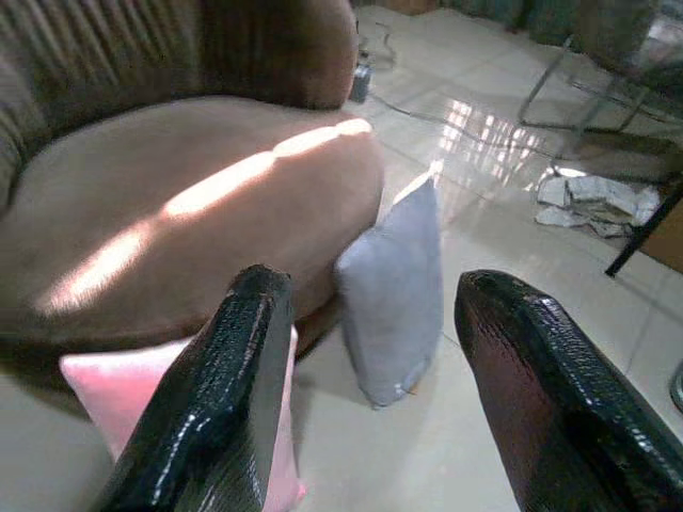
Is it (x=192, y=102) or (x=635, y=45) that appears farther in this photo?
(x=635, y=45)

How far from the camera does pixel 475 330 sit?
92 millimetres

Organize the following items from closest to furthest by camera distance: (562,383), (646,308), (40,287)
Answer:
1. (562,383)
2. (40,287)
3. (646,308)

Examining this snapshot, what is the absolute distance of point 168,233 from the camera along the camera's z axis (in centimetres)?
56.2

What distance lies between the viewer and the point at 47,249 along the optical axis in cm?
53.3

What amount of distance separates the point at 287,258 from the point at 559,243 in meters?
0.938

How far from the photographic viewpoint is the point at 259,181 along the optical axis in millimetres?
655

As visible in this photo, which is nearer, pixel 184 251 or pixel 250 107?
pixel 184 251

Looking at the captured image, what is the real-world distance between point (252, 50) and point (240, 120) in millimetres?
152

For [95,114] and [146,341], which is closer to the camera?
[146,341]

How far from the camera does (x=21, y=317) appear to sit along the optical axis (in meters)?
0.487

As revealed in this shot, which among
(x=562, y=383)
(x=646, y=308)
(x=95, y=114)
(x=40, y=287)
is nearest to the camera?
(x=562, y=383)

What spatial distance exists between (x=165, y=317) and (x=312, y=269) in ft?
0.679

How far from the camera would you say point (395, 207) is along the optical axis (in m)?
0.703

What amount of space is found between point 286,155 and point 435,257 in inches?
11.70

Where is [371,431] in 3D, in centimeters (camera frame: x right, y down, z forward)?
(6.3, 33.5, 81.2)

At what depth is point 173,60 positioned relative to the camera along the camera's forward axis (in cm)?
82.1

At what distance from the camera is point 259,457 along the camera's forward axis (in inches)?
2.76

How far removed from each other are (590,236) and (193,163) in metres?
1.134

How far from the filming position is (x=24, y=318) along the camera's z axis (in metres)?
0.486

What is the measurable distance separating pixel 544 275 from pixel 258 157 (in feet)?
2.696

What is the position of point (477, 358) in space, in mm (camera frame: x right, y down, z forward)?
(29, 22, 91)

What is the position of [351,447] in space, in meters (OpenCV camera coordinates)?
(0.024, 0.355, 0.789)
